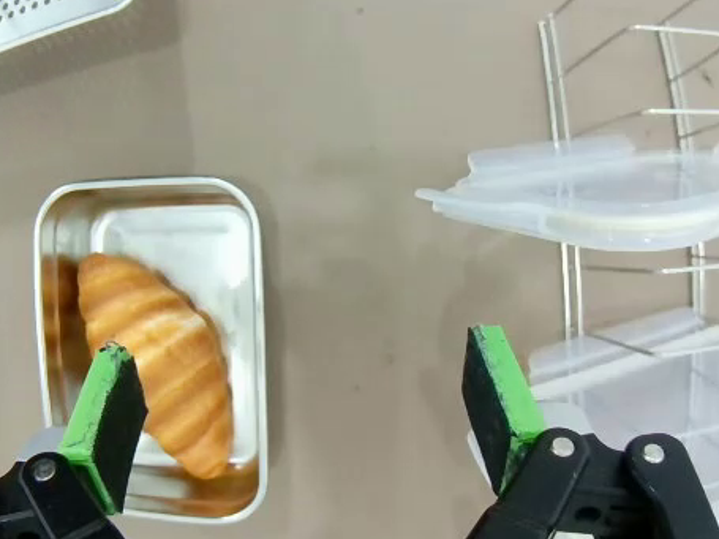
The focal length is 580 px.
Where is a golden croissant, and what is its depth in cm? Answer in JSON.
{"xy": [128, 304], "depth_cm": 30.6}
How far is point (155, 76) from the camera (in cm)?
34.3
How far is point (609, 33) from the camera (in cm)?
32.1
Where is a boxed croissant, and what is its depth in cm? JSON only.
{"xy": [146, 261], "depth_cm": 34.1}
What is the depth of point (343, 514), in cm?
33.1
